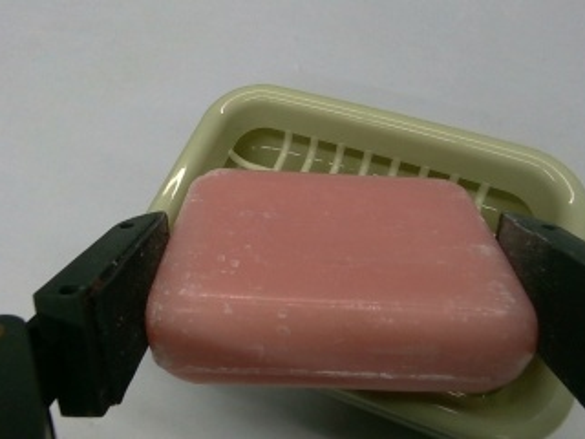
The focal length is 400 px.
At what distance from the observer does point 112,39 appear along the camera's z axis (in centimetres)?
20.3

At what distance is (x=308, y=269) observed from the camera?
73mm

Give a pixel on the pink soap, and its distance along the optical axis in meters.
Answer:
[340,278], 0.072 meters

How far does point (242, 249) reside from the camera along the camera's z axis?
7.8cm

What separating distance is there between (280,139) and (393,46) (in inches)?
3.30

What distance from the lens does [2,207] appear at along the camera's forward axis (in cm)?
16.5

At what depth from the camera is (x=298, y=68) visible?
18.4 centimetres

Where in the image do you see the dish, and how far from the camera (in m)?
(542, 183), 0.116 m

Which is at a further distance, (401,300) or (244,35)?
(244,35)

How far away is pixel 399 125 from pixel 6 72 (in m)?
0.20

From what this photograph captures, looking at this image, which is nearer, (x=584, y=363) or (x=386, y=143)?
(x=584, y=363)

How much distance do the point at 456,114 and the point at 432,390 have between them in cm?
12.8

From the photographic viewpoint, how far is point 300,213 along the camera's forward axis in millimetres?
86

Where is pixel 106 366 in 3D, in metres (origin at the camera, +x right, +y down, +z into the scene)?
(-0.031, 0.025, 0.066)

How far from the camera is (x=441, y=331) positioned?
6.7 centimetres

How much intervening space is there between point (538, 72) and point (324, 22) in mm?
100

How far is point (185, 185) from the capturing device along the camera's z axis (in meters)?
0.13

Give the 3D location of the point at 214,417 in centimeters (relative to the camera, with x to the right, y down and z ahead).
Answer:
(-2.4, 6.2, 12.4)

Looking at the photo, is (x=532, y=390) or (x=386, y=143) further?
(x=386, y=143)
